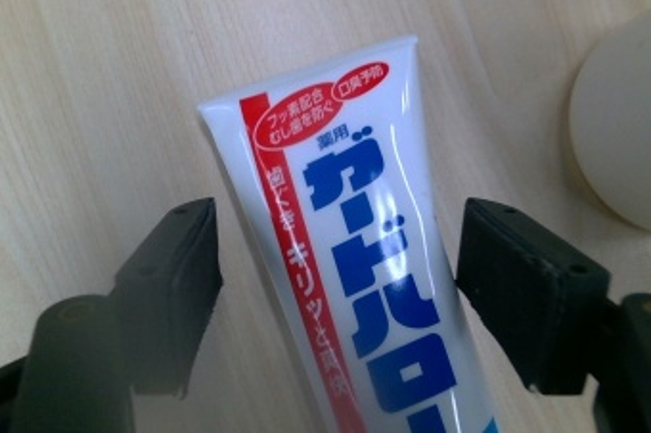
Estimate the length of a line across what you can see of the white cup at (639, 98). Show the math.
Real size ≈ 6.0 cm
Endpoints: (639, 16), (639, 225)
Size in pixels = 225 − 16 = 209 px
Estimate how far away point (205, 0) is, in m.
0.126
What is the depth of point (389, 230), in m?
0.098
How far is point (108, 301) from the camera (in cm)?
6.5
